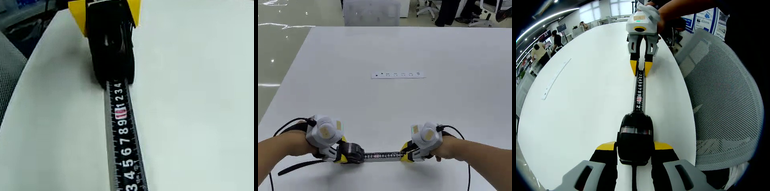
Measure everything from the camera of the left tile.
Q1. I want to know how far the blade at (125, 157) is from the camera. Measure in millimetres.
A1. 131 mm

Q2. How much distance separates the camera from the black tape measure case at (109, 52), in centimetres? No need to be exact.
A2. 18 cm

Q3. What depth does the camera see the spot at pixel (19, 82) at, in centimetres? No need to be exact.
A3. 25 cm

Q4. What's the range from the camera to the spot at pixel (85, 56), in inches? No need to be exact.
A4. 11 in

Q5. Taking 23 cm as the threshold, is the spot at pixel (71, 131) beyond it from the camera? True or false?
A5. false

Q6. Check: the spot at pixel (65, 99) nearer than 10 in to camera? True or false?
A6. true

